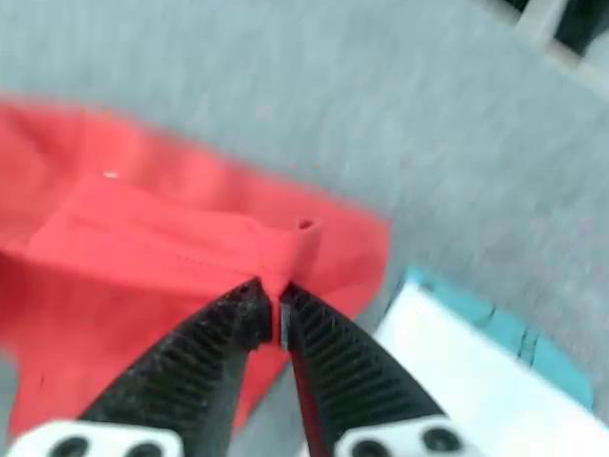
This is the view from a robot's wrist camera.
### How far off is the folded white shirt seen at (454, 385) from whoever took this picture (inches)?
That's 11.1 inches.

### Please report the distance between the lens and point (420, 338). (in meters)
0.280 meters, roughly.

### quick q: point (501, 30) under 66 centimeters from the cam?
Yes.

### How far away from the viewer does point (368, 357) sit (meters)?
Its depth is about 0.103 meters.

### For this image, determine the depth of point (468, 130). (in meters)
Somewhere near 0.327 meters.

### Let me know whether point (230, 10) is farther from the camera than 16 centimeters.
Yes.

